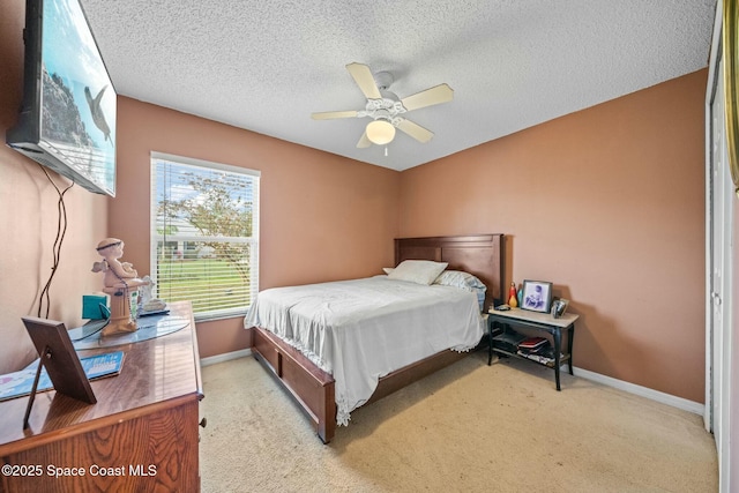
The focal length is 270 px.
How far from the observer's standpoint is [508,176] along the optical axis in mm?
3156

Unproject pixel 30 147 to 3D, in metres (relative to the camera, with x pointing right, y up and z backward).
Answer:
(-1.13, 0.33, -0.89)

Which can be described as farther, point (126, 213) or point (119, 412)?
point (126, 213)

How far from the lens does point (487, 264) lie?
3268 millimetres

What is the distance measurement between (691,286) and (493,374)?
5.53ft

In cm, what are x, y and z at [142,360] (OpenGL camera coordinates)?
(-86, -43, -101)

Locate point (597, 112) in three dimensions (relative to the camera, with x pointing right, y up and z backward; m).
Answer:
(2.15, 1.26, -2.50)

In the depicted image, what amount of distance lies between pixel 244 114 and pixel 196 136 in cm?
56

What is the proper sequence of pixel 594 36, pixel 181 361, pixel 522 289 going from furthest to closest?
pixel 522 289
pixel 594 36
pixel 181 361

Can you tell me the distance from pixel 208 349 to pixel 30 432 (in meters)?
2.51

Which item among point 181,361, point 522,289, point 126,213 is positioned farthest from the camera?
point 522,289

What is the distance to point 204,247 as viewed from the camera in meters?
2.87

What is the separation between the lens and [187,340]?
4.13ft

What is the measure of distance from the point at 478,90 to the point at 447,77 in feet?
1.20

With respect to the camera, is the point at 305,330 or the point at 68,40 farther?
the point at 305,330

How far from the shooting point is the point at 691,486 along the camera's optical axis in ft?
4.64

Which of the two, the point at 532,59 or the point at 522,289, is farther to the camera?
the point at 522,289

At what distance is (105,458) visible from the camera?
0.68 meters

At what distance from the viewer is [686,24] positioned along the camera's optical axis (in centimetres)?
162

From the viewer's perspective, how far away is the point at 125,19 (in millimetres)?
1594

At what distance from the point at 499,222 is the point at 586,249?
905mm

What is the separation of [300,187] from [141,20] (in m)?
2.02

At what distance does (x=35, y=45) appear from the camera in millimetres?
833
